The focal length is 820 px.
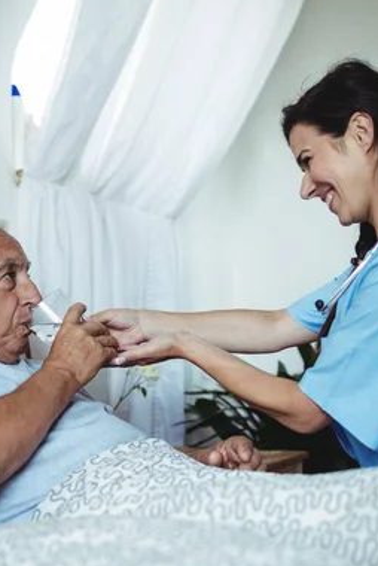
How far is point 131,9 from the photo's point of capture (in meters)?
2.17

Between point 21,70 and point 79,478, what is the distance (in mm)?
1454

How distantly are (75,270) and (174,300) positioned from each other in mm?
542

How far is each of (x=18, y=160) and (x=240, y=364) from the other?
1034 mm

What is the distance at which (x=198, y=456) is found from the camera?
1.66m

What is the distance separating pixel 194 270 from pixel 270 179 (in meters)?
0.53

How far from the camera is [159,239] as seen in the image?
2737 mm

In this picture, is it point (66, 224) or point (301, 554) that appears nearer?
point (301, 554)

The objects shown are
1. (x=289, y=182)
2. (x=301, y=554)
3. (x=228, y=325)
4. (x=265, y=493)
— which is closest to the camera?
(x=301, y=554)

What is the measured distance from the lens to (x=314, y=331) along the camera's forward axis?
1.91m

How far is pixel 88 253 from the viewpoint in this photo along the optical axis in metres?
2.34

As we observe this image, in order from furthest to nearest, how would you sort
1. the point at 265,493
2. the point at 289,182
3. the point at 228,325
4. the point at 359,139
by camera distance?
the point at 289,182
the point at 228,325
the point at 359,139
the point at 265,493

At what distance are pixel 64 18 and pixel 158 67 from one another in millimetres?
307

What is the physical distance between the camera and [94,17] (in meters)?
2.11

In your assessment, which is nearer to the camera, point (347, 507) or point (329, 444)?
point (347, 507)

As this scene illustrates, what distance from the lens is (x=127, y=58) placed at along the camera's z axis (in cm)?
230

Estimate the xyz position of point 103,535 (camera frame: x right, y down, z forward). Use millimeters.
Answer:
(-92, 270, 870)

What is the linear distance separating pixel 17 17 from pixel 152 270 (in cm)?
91

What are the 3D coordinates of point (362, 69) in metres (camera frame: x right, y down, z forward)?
(0.33, -0.41, 1.57)

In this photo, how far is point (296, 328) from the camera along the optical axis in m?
1.91

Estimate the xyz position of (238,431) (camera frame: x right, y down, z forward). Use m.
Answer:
(0.17, 0.51, 2.83)

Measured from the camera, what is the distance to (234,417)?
110 inches

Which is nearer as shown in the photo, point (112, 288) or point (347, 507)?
point (347, 507)
